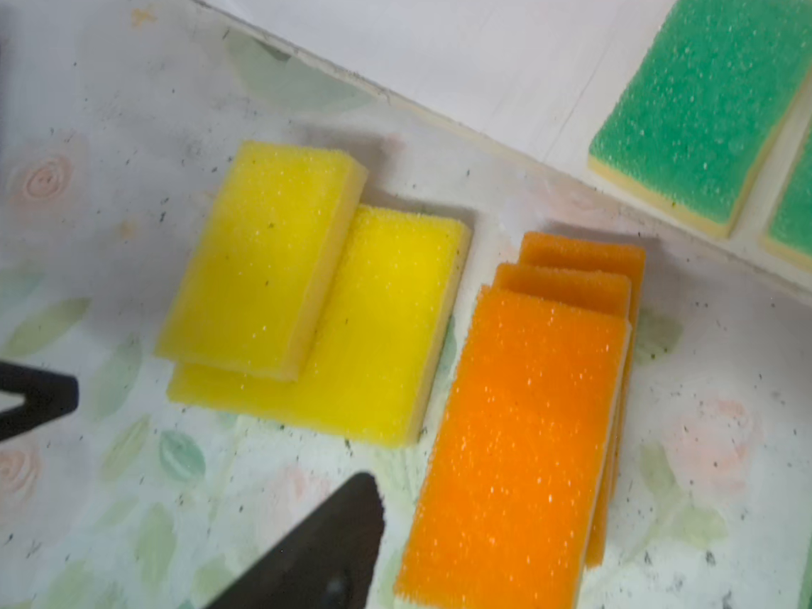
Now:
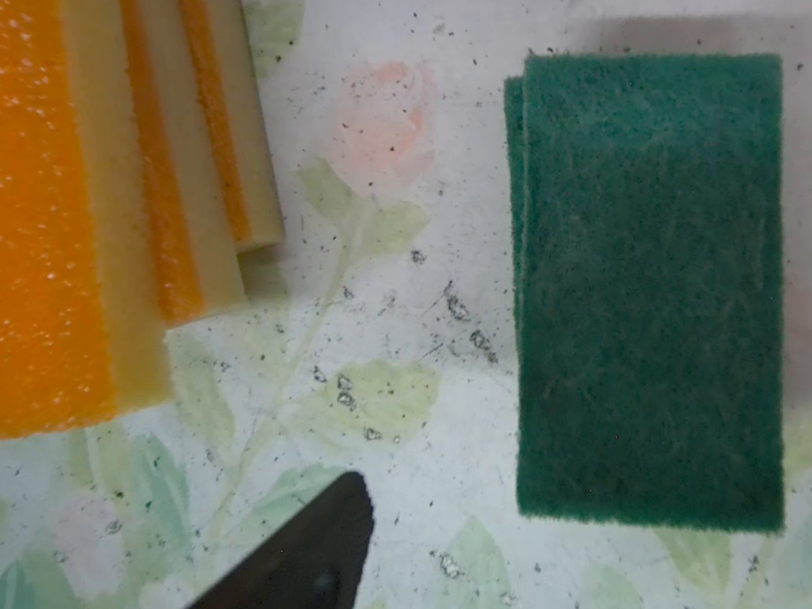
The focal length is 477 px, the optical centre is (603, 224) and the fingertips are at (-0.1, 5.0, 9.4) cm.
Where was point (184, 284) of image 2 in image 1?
[600, 543]
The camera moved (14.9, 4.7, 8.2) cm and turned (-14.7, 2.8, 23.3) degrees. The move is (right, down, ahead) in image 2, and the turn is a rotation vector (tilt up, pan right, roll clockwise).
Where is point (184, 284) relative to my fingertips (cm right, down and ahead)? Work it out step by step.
Match in image 1: (600, 543)
Lens distortion: small
With the camera's turn undone = (600, 543) rotated by (14.7, -2.8, -23.3) degrees = (667, 374)
Parallax in x = 667 − 184 = 483 px
Pixels from centre = 667 − 603 = 64 px
Depth = (focal length × move right − pixels from centre × move ahead) / parallax = (477 × 14.9 − 64 × 8.2) / 483 = (7107.3 − 524.8) / 483 = 6582.5 / 483 = 13.6 cm
Right of the camera ≈ -11.9 cm
Down from the camera ≈ 1.5 cm
Offset = (right, down, depth) − fingertips = (-11.9, 1.5, 13.6) − (-0.1, 5.0, 9.4) = (-11.8, -3.5, 4.2) cm
Is that point where the fingertips would close? no
